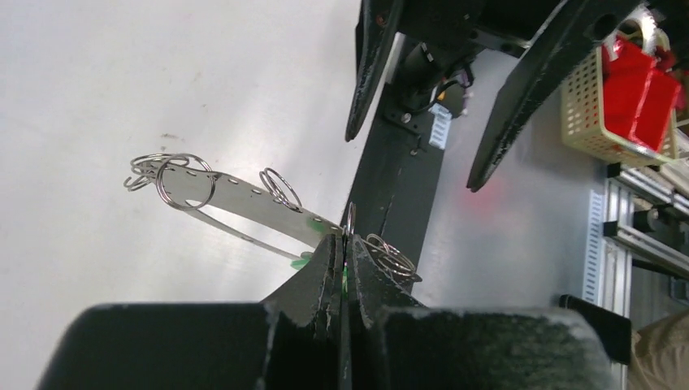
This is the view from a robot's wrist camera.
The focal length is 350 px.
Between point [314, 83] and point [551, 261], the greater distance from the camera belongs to point [551, 261].
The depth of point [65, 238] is 36.1 centimeters.
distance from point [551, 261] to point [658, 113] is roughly 30.6 centimeters
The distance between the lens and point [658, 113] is 58.5 centimeters.
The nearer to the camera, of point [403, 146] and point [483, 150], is point [483, 150].
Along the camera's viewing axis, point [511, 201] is 59.4 centimeters out.
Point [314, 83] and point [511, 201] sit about 37.8 centimeters from each other.
